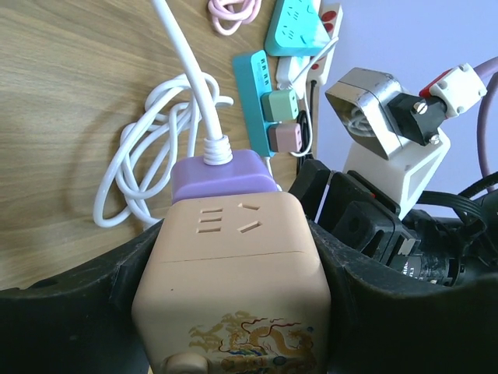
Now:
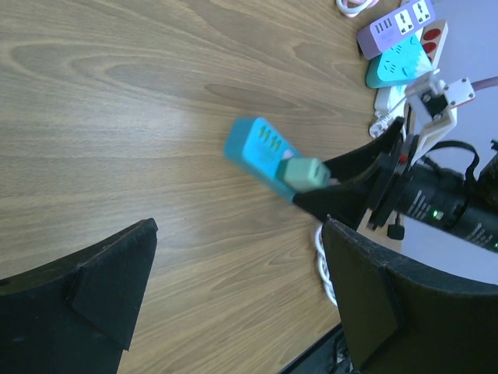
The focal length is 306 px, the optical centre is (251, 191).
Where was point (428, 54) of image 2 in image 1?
[326, 31]
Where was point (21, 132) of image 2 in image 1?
out of view
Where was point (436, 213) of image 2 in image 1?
moved
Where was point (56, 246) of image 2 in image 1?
out of view
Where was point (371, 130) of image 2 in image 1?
hidden
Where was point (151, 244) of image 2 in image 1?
on the gripper
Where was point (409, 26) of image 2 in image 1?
out of view
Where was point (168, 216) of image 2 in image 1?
out of view
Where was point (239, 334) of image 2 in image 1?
hidden
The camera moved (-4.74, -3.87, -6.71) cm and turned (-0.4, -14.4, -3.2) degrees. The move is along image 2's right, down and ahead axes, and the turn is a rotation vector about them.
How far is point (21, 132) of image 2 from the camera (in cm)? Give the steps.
In image 1: out of view, so can't triangulate
Depth: about 19.6 cm
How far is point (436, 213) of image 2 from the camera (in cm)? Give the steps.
In image 1: it moved, so can't triangulate
Depth: about 28.1 cm
